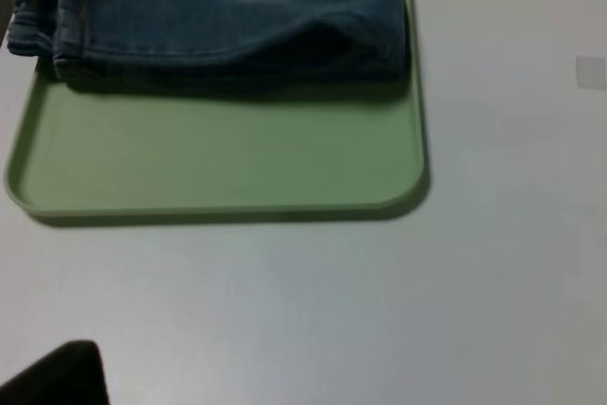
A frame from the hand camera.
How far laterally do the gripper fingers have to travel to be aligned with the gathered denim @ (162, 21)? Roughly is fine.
left by 13 centimeters
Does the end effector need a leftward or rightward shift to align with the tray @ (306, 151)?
left
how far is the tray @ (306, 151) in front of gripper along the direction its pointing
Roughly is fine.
30 centimeters
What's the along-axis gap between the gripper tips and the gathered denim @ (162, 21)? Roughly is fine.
36 centimeters
